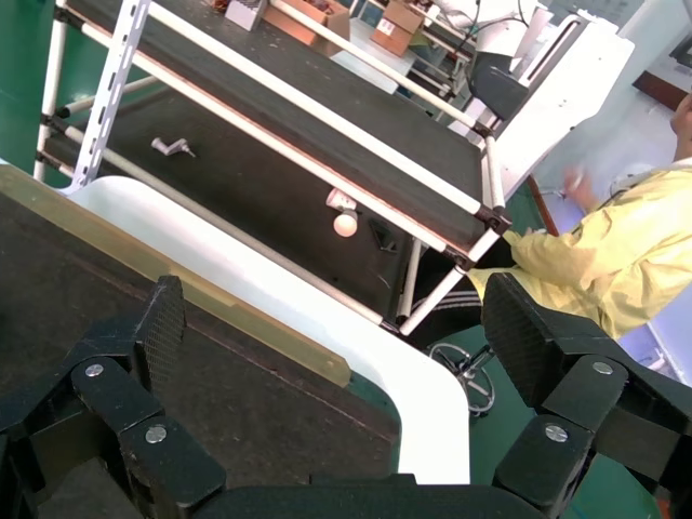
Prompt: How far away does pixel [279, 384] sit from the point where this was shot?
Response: The depth is 45.9 centimeters.

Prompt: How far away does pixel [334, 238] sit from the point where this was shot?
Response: The depth is 151.9 centimeters.

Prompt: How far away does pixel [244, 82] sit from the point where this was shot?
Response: The depth is 106.5 centimeters.

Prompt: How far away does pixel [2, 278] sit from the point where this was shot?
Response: The depth is 39.3 centimeters.

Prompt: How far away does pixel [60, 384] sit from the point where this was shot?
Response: The depth is 9.9 centimeters.

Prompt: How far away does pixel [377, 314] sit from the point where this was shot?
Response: The depth is 132.0 centimeters.

